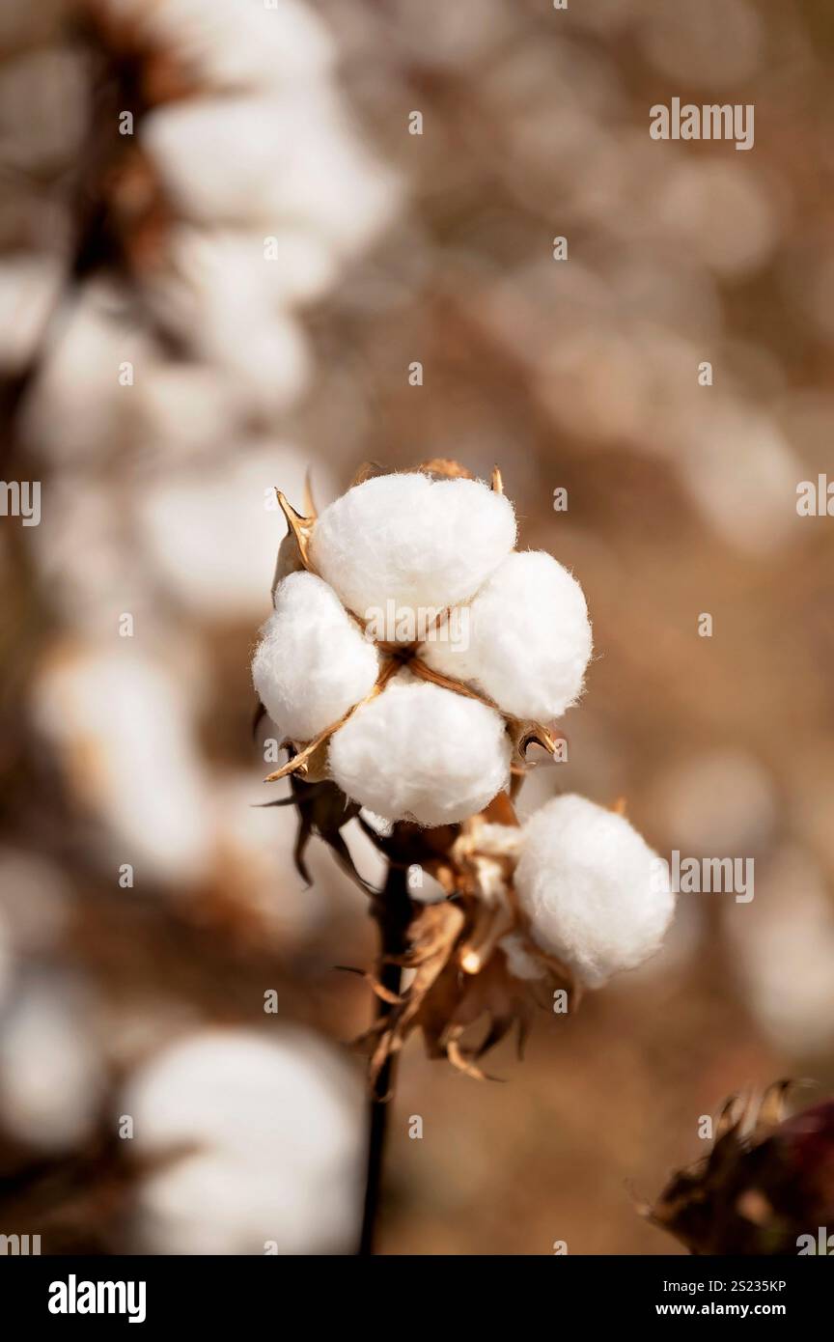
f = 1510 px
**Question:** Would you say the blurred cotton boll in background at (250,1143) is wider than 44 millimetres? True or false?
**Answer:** True

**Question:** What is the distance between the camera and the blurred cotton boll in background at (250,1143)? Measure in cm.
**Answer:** 44.7 centimetres

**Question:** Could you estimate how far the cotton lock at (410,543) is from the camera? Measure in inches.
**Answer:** 9.9 inches

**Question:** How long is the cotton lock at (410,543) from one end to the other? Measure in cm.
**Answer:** 3.4 centimetres

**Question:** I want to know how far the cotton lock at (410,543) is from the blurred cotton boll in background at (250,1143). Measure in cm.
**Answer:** 25.8 centimetres

